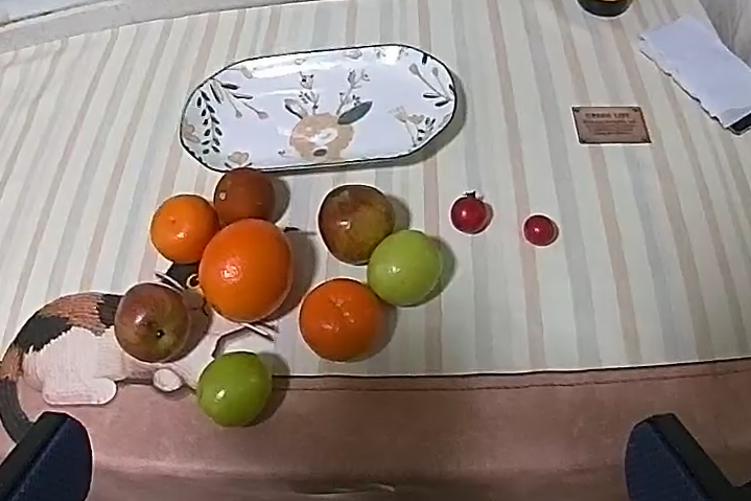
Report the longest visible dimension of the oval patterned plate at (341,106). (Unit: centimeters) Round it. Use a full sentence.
The object referred to as the oval patterned plate at (341,106) is roughly 28 cm long.

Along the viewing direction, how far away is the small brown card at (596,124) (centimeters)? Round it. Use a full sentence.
The camera is separated from the small brown card at (596,124) by 60 cm.

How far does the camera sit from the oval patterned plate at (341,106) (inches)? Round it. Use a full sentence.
The range from the camera to the oval patterned plate at (341,106) is 25 in.

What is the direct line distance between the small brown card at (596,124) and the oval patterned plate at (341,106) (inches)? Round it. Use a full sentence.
The distance of the small brown card at (596,124) from the oval patterned plate at (341,106) is about 10 in.

